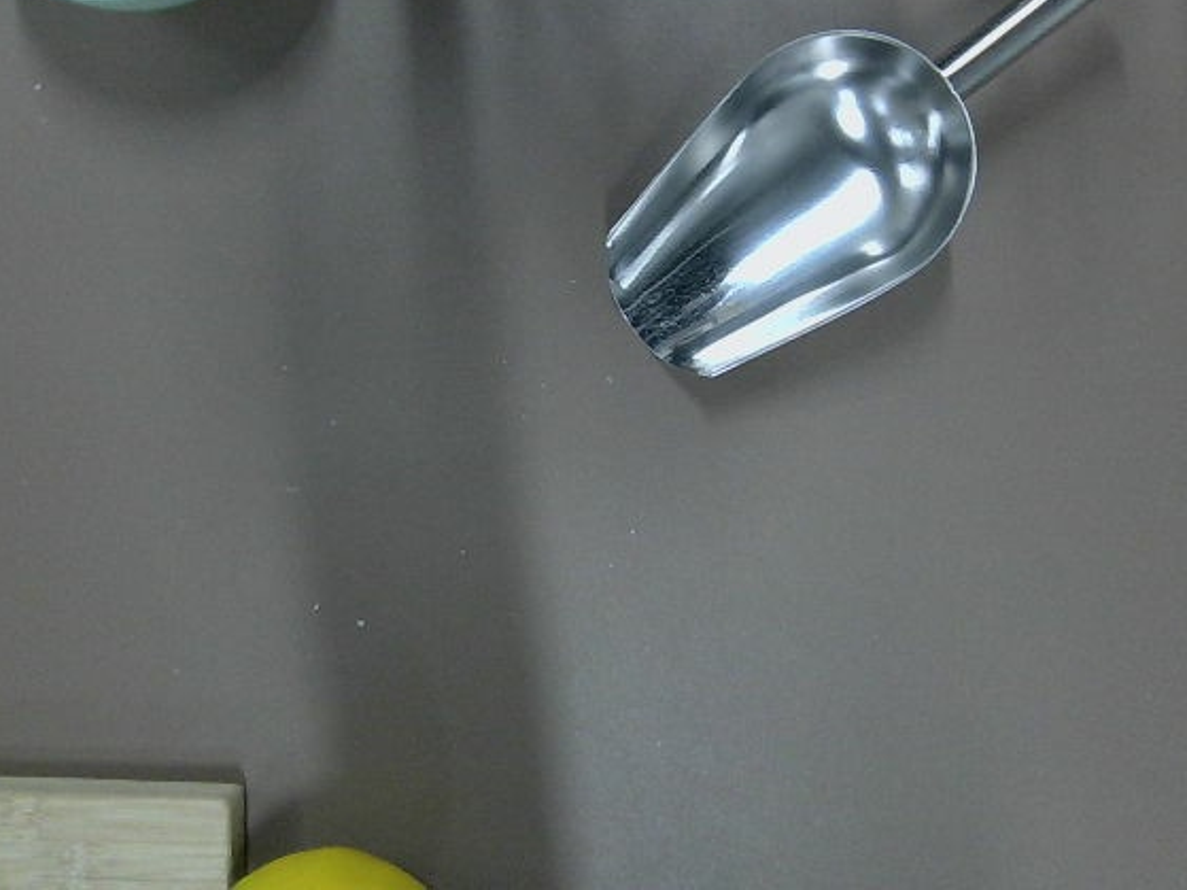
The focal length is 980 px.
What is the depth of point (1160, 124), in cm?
39.9
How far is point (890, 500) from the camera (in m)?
0.400
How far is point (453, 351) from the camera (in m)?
0.406
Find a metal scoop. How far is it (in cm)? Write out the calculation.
Position in the image: (797, 198)
Edge pixels: (814, 37), (972, 195)
Size in pixels = √((972 − 814)² + (195 − 37)²) = 223 px
Actual size ≈ 8.3 cm
Distance = focal length × actual size ÷ size in pixels = 980 × 8.3 ÷ 223 = 36.5 cm
